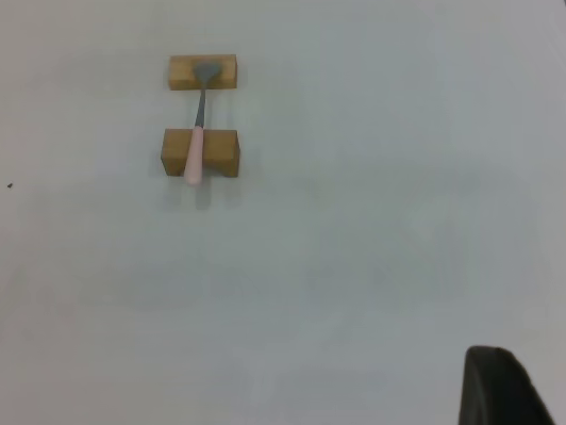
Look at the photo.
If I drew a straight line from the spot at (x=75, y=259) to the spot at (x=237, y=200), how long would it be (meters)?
0.135 meters
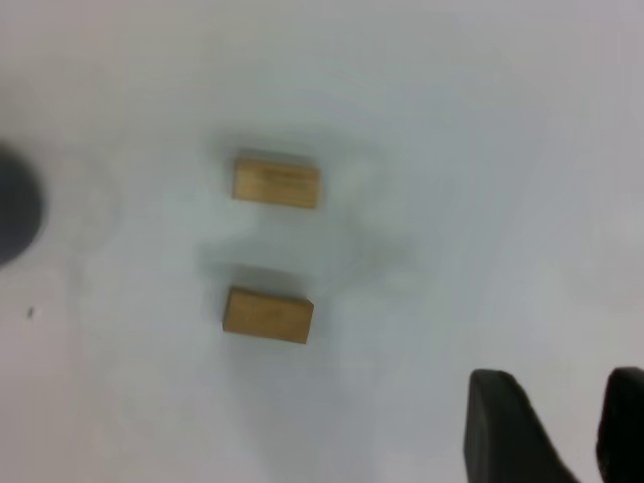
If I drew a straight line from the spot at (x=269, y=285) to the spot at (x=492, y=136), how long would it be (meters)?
0.211 meters
